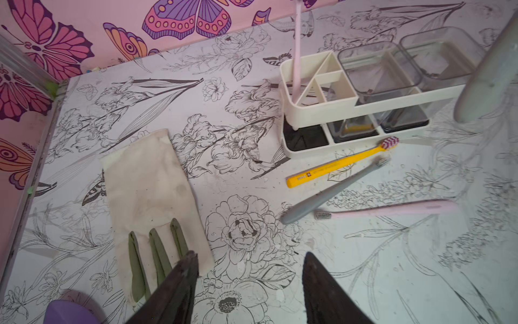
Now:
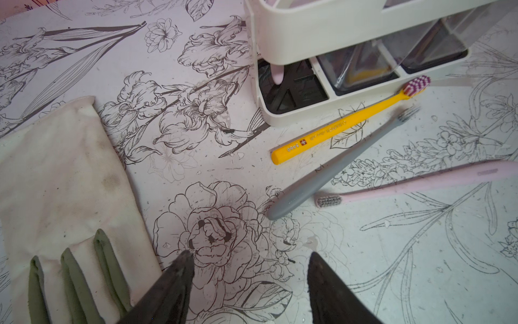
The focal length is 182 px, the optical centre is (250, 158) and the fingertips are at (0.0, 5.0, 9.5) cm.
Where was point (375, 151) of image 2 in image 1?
[358, 185]
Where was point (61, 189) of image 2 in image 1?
[149, 190]
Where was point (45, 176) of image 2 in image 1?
[137, 181]
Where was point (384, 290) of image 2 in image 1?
[356, 278]
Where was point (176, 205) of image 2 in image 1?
[220, 208]
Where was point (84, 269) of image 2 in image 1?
[164, 242]
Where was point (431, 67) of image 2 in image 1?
[401, 130]
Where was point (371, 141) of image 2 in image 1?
[356, 178]
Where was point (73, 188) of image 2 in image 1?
[156, 190]
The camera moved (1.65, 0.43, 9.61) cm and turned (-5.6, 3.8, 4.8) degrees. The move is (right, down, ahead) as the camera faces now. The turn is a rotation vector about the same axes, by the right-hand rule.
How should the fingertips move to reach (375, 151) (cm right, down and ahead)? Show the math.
Match in image 1: (358, 185)
Lens distortion: small
Without the rotation = (358, 185) rotated by (5.6, -3.8, -4.8) degrees = (343, 158)
Shift in x = 343 − 375 = -32 px
Pixels from centre = 343 − 250 = 93 px
Depth = (focal length × move right − pixels from centre × move ahead) / shift = (182 × 1.65 − 93 × 9.61) / (-32) = (300.3 − 893.73) / (-32) = -593.43 / (-32) = 18.5 cm
Right of the camera = (x − centre x) × depth / focal length = (375 − 250) × 18.5 / 182 = 12.7 cm
Down from the camera = (y − centre y) × depth / focal length = (151 − 158) × 18.5 / 182 = -0.7 cm
From the fingertips = (right, down, depth) − fingertips = (12.7, -0.7, 18.5) − (0.0, 5.0, 9.5) = (12.7, -5.7, 9.0) cm
Would closing now pinch that exact spot? no
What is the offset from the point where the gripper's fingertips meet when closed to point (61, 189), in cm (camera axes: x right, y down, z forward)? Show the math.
Match in image 1: (149, 190)
Lens distortion: small
Without the rotation = (149, 190) rotated by (5.6, -3.8, -4.8) degrees = (137, 182)
Shift in x = 137 − 61 = 76 px
Pixels from centre = 137 − 250 = -113 px
Depth = (focal length × move right − pixels from centre × move ahead) / shift = (182 × 1.65 − (-113) × 9.61) / 76 = (300.3 − (-1085.93)) / 76 = 1386.23 / 76 = 18.2 cm
Right of the camera ≈ -18.9 cm
Down from the camera ≈ 2.9 cm
From the fingertips = (right, down, depth) − fingertips = (-18.9, 2.9, 18.2) − (0.0, 5.0, 9.5) = (-18.9, -2.1, 8.7) cm
Would closing now pinch that exact spot? no
